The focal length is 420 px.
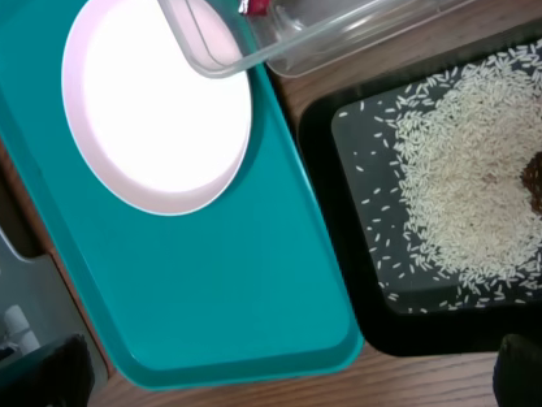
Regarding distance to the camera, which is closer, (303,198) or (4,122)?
(303,198)

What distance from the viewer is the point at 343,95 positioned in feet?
0.959

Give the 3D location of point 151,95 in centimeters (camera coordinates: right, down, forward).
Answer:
(-10.0, -9.1, 35.9)

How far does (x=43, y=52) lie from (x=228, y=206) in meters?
0.230

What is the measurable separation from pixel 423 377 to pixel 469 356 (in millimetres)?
43

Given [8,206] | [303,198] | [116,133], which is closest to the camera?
[303,198]

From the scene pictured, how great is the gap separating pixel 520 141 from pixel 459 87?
50 mm

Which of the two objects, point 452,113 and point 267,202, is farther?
point 267,202

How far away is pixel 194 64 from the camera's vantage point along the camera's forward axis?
0.715 ft

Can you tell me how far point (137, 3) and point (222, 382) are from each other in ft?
1.131

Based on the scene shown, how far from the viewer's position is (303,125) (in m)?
0.305

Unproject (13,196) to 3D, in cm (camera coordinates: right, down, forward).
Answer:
(-29.0, -0.7, 48.7)

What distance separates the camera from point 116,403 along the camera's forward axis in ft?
1.719

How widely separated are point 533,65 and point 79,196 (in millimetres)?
408

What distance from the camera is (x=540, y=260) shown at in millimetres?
266

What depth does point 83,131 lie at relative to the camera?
1.263 ft

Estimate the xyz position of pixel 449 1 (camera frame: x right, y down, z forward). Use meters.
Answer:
(0.107, -0.121, 0.246)

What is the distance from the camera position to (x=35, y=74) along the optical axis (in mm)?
414

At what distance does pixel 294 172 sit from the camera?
0.326 meters

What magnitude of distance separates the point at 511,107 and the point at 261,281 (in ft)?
0.766

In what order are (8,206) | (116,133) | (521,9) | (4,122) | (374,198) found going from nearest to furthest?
(521,9) → (374,198) → (116,133) → (4,122) → (8,206)

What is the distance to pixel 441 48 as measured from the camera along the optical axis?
0.259 meters

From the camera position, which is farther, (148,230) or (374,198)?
(148,230)
